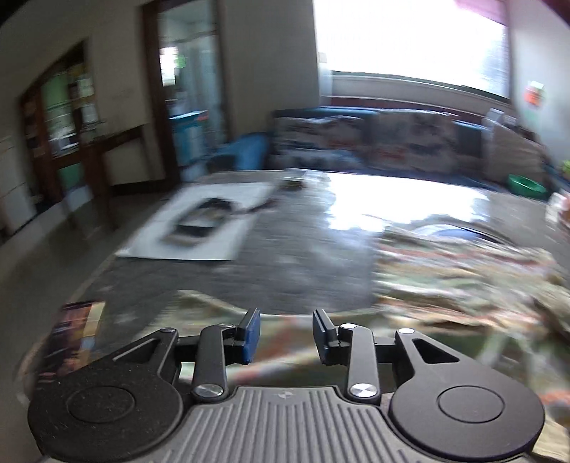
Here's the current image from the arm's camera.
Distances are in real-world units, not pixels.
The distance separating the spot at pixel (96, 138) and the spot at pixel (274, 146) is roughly 181 centimetres.
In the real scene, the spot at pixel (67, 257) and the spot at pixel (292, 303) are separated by 233 centimetres, point to point.
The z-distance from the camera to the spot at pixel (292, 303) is 29 centimetres.
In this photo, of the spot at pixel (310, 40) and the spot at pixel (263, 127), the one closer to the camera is the spot at pixel (310, 40).
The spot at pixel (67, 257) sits 169 centimetres from the camera.
